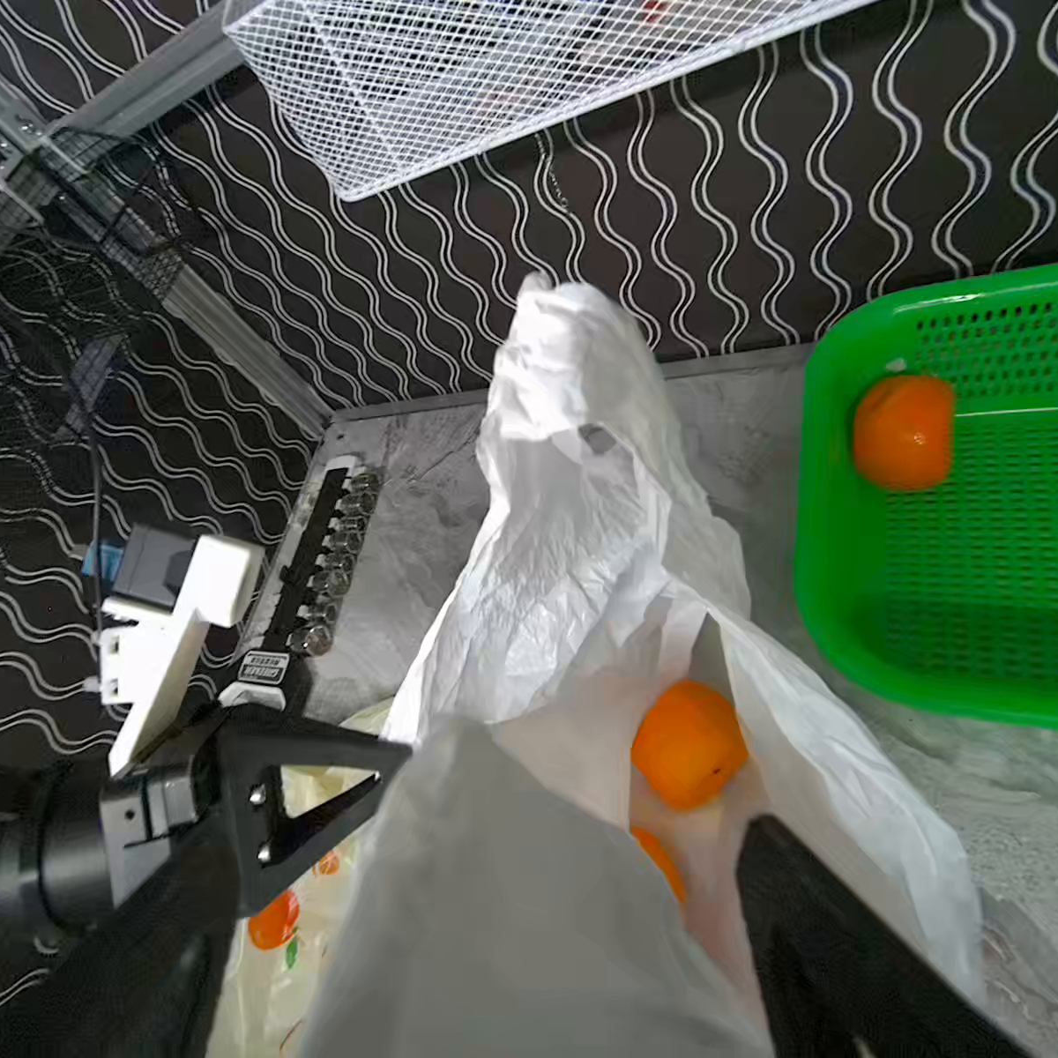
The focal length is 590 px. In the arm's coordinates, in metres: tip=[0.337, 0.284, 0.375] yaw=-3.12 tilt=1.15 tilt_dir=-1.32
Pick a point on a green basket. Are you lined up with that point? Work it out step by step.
Green basket: at (1047, 586)
Where the gripper would land if lowered straight down: (766, 950)
Offset right in the picture: about 0.211 m
Offset up in the picture: about 0.172 m
Picture right, in the arm's axes = (cos(yaw), sin(yaw)) = (cos(-3.12), sin(-3.12)) = (-1.000, -0.022)
Picture up, in the arm's axes = (-sin(yaw), cos(yaw)) = (0.022, -1.000)
Move = offset right * picture right + offset up * picture up = 0.211 * (-1.000, -0.022) + 0.172 * (0.022, -1.000) = (-0.207, -0.177) m
New position = tip + move = (0.337, 0.284) + (-0.207, -0.177) = (0.130, 0.107) m
Length of the move = sqrt((-0.207)^2 + (-0.177)^2) = 0.272 m
Lined up (within 0.02 m)? 0.272 >= 0.02, so no
